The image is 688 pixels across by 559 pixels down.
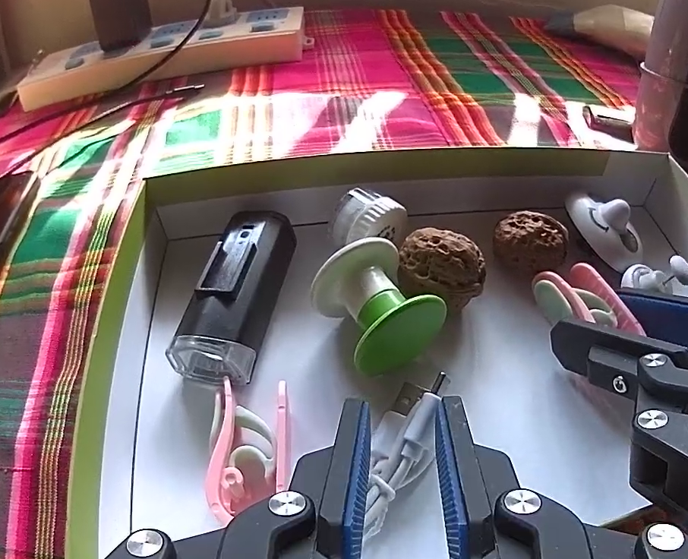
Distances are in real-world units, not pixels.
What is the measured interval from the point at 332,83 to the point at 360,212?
0.17 m

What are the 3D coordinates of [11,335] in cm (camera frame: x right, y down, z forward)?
(-15.0, 2.3, 17.0)

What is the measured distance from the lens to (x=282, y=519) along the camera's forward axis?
7.5 centimetres

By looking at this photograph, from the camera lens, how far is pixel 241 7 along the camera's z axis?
0.37m

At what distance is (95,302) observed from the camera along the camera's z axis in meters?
0.18

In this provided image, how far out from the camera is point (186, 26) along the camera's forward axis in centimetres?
34.0

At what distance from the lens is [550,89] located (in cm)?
30.3

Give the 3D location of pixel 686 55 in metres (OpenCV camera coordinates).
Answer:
(0.175, -0.121, 0.176)

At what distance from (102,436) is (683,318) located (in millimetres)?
184

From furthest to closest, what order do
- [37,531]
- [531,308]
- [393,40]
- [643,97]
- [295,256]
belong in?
[393,40] → [643,97] → [295,256] → [531,308] → [37,531]

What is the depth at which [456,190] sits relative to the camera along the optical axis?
0.630 ft

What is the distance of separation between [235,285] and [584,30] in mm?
432

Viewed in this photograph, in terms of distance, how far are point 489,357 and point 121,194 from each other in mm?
196

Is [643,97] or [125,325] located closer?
[125,325]

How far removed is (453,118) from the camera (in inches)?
10.38

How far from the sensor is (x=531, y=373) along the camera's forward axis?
0.492ft

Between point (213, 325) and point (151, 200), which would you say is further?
point (151, 200)

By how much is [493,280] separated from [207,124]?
0.19 m

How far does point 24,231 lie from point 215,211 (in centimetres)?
12.5

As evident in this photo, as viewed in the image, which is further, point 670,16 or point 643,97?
point 643,97

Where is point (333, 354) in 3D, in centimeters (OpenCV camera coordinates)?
(-0.4, 2.5, 15.8)

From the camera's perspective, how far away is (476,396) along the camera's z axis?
5.73 inches

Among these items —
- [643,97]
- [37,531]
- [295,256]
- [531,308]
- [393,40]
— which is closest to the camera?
[37,531]
